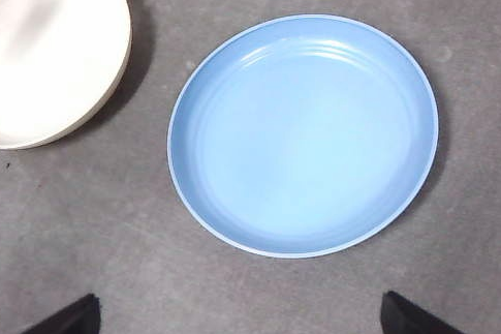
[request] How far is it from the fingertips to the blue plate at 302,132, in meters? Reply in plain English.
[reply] The gap from the gripper tips to the blue plate at 302,132 is around 0.265m.
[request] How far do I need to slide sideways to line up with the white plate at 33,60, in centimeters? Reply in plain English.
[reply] Measured left/right from the fingertips, the white plate at 33,60 sits 19.8cm to the left.
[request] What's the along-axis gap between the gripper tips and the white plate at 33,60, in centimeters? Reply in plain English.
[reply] In the gripper's forward direction, the gap from the tips to the white plate at 33,60 measures 36.1cm.
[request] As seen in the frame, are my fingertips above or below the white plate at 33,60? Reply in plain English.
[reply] The fingertips appear below the white plate at 33,60 in the frame.
